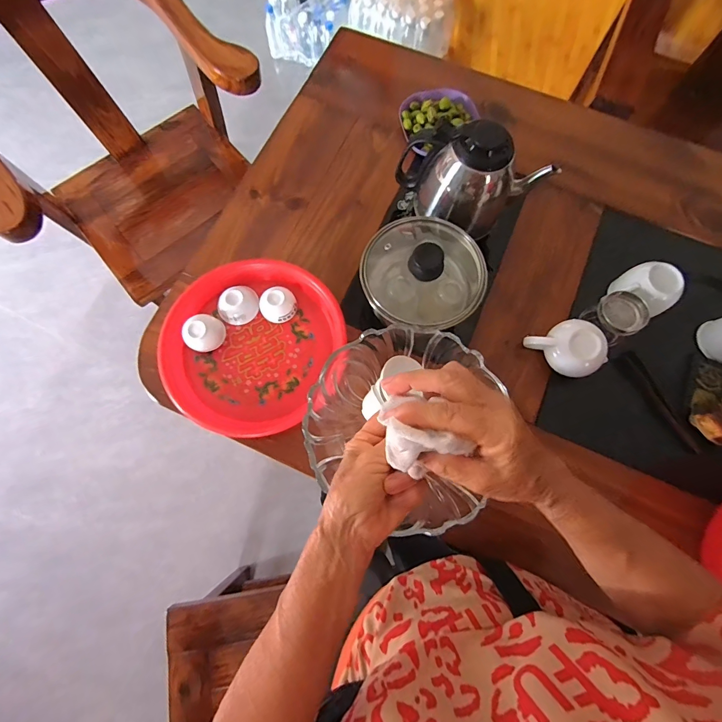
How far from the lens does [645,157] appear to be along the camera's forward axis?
0.60 meters

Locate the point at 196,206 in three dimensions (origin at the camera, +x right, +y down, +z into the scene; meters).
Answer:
(-0.448, -0.422, 1.022)

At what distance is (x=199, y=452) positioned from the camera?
47.89 inches

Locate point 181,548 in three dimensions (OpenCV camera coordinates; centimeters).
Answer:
(-55.1, 57.6, 114.8)

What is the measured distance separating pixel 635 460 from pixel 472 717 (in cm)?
44.1

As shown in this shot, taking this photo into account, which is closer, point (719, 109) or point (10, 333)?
point (719, 109)

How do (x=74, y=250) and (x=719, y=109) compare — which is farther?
(x=74, y=250)

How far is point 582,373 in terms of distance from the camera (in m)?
0.51

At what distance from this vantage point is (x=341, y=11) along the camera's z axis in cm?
145.6

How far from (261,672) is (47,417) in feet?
4.33

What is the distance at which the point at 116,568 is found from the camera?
1128 millimetres

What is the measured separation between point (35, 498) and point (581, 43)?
2255 millimetres

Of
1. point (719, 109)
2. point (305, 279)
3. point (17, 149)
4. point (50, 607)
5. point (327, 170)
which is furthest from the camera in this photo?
point (17, 149)

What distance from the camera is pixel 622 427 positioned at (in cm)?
54.1

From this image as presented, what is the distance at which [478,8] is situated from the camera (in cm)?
127.4

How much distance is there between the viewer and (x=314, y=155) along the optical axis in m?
0.65

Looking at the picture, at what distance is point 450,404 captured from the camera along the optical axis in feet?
0.83

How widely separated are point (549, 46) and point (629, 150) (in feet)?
3.22

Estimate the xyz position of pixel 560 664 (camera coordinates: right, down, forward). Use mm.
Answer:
(129, 196, 242)

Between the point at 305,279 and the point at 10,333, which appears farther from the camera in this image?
the point at 10,333

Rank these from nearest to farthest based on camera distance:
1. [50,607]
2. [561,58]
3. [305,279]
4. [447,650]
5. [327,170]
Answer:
[447,650], [305,279], [327,170], [50,607], [561,58]

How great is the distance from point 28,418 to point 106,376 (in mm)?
257

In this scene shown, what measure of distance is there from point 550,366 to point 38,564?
4.970 feet
